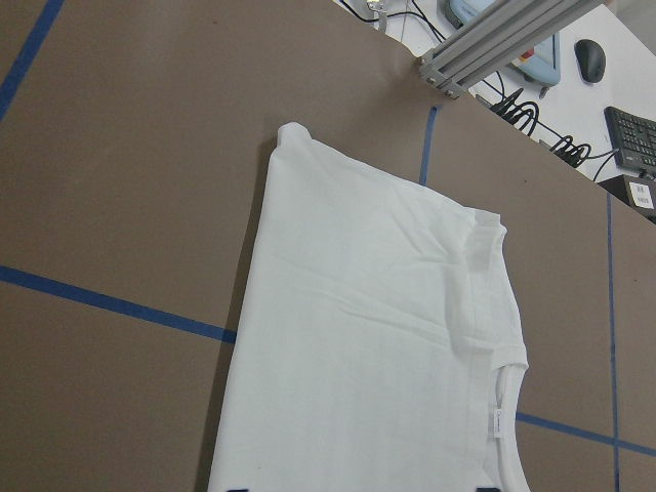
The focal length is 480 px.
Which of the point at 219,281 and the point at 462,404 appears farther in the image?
the point at 462,404

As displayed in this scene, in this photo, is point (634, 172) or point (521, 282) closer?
point (521, 282)

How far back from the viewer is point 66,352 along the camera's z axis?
0.328 m

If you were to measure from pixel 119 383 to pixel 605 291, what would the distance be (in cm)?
69.4

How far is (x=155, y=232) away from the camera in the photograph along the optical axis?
1.247 feet

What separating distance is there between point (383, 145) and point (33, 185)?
34.8cm

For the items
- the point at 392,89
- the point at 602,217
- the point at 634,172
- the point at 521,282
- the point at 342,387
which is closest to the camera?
the point at 342,387

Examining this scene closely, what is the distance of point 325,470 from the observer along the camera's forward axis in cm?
41.1

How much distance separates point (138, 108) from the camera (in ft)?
1.299

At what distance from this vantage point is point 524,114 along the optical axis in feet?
2.589

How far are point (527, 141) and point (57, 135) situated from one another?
24.14 inches

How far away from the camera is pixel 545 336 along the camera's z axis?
624 mm

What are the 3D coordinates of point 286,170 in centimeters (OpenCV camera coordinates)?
(-4.1, -7.5, 46.0)

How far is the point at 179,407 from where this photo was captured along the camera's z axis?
36.0 cm

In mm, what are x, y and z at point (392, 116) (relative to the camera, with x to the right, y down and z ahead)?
(74, -155, 559)

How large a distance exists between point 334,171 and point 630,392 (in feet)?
1.881

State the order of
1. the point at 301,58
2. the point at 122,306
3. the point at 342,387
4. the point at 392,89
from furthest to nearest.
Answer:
the point at 392,89 → the point at 301,58 → the point at 342,387 → the point at 122,306

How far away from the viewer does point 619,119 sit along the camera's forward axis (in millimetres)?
1093

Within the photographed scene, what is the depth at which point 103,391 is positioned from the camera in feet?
1.098

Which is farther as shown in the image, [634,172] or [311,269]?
[634,172]

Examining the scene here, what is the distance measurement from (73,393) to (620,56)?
143.3cm

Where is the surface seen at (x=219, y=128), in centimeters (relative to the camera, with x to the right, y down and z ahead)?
(-9.9, -10.9, 43.3)

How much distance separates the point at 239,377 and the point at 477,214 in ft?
1.207
